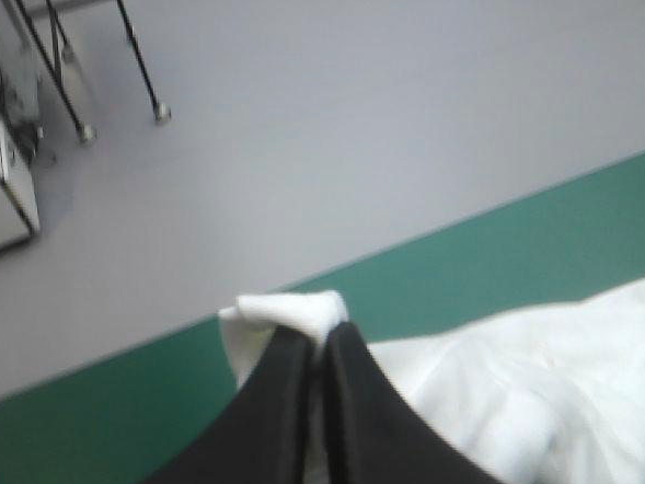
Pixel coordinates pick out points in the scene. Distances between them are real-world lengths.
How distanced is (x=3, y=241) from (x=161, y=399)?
1710 mm

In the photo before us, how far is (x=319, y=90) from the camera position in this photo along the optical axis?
2.425 m

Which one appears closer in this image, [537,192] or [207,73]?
[537,192]

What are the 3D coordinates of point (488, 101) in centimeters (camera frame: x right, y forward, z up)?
(67.1, 218.1, 57.0)

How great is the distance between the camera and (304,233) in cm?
183.7

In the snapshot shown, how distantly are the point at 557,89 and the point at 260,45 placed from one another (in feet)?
4.837

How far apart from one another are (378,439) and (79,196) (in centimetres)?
238.0

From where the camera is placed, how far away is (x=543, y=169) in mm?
1868

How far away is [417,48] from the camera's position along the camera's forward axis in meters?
2.538

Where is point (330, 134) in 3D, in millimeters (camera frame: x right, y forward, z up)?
(31, 2198, 443)

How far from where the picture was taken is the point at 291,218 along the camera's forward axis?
74.88 inches

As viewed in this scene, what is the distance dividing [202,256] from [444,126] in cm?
105.5

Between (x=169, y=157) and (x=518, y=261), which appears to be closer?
(x=518, y=261)

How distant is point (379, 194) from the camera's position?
191.0 cm

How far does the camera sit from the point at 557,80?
2.196m

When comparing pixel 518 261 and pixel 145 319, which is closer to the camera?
pixel 518 261

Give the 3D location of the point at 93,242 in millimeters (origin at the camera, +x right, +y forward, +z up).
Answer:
(-846, 2005, -1)

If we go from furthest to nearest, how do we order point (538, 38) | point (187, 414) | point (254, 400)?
point (538, 38) > point (187, 414) > point (254, 400)

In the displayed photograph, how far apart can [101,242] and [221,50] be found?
133.2 centimetres

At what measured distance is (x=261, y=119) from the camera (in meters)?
2.353

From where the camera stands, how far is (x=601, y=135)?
6.335 feet

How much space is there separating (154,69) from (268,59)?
24.63 inches

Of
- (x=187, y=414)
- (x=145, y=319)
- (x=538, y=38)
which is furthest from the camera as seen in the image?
(x=538, y=38)
